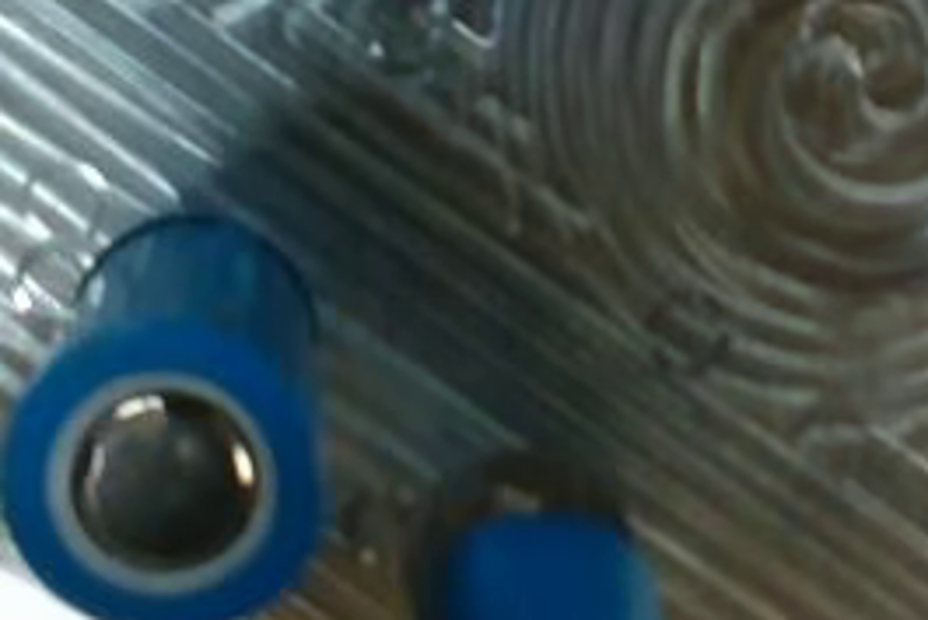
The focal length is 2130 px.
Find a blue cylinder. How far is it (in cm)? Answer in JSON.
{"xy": [162, 467], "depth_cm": 11.9}
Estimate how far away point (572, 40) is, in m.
0.16
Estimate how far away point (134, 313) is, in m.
0.12
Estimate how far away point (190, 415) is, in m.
0.12
